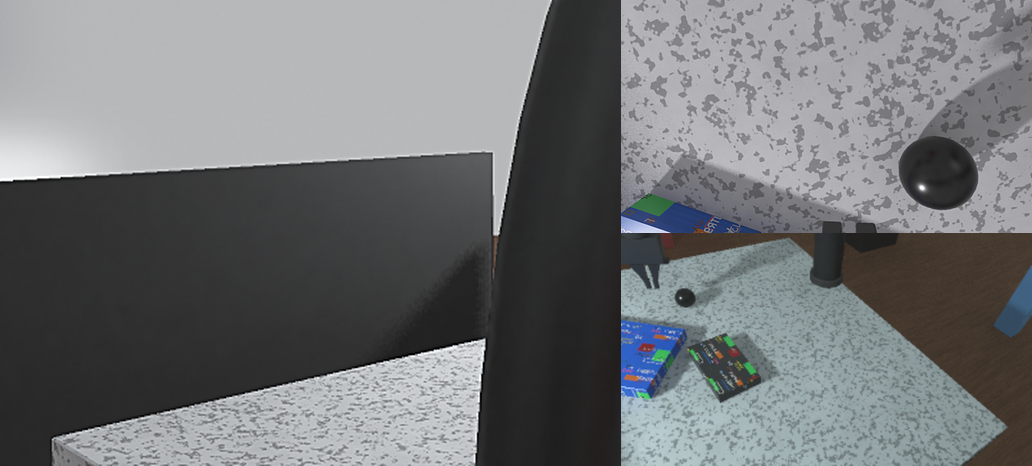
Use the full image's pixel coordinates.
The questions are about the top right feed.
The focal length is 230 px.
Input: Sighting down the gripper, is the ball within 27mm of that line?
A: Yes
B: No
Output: B
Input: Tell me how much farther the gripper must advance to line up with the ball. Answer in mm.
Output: 19mm.
